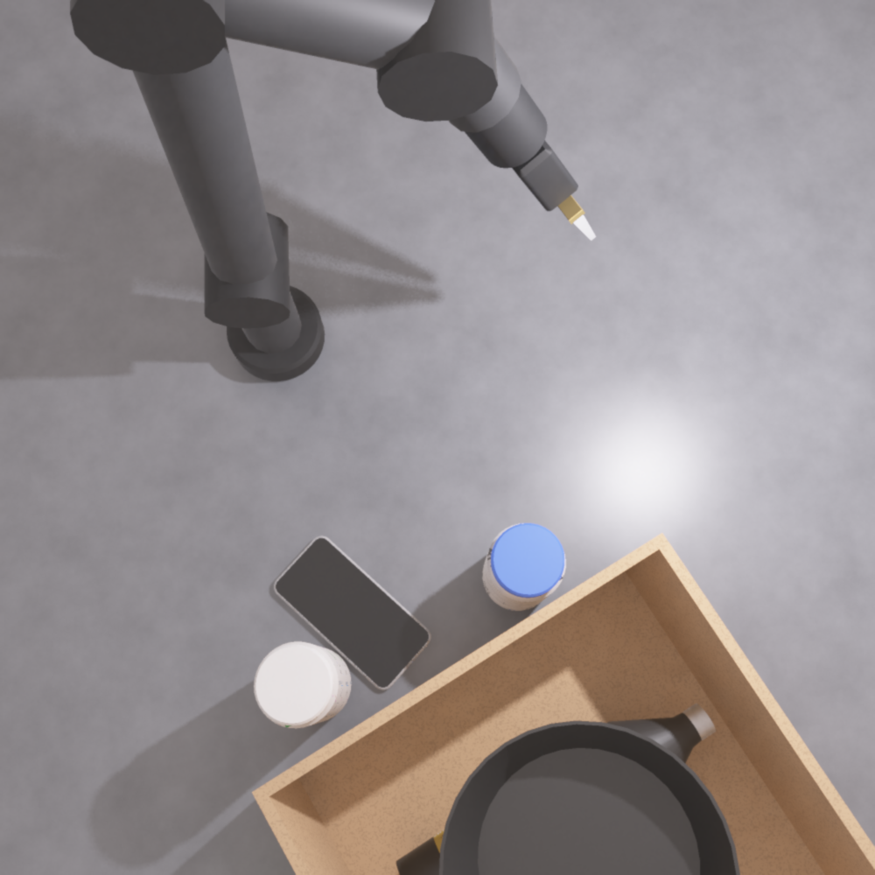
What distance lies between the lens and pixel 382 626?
0.988 meters

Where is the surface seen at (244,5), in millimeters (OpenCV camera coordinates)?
(-102, -229, 527)

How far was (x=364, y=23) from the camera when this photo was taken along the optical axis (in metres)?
0.574

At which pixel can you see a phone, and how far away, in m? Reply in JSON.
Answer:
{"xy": [353, 612], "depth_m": 0.992}

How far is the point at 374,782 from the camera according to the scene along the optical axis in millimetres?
958

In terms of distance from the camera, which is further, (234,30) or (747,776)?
(747,776)

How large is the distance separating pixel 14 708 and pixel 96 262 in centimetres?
47.5

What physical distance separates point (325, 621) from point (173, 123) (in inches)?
21.10

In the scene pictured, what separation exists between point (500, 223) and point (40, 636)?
0.649 m

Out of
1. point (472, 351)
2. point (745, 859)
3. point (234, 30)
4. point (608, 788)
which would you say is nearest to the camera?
point (234, 30)

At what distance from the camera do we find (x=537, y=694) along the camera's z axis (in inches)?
38.46

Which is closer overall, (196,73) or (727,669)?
(196,73)

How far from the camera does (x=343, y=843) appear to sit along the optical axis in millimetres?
945

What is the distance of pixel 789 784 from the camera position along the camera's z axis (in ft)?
2.870

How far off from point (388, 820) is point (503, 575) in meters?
0.278

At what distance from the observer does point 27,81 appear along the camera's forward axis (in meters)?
1.148

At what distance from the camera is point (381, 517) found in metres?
1.023

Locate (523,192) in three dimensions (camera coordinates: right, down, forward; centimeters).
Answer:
(9.6, -27.4, 111.1)
